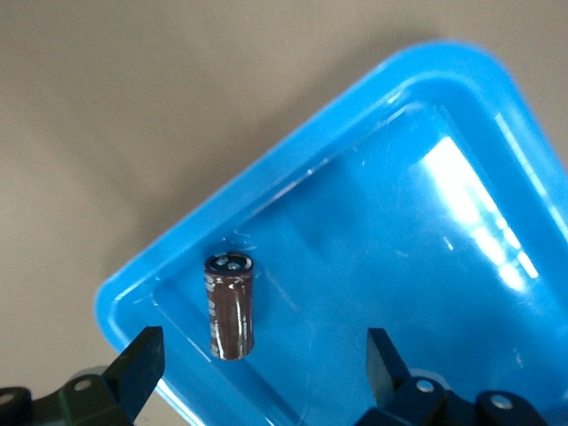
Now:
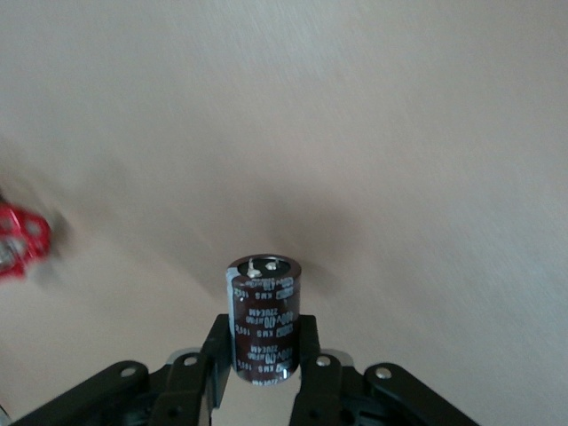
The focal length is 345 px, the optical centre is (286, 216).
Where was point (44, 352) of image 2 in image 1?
out of view
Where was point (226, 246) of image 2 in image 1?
out of view
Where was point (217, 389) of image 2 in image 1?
on the gripper
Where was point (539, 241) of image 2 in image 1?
out of view
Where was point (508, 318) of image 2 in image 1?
out of view
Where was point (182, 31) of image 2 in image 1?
out of view
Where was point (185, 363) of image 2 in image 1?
on the gripper
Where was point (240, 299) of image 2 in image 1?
moved
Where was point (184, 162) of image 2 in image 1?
out of view
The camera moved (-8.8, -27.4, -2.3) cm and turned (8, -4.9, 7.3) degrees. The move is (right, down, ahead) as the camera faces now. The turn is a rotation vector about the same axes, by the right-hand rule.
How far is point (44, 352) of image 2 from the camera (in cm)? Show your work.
In image 1: out of view, so can't triangulate
Depth: about 22.7 cm
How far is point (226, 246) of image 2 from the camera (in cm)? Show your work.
In image 1: out of view, so can't triangulate
Depth: about 18.2 cm
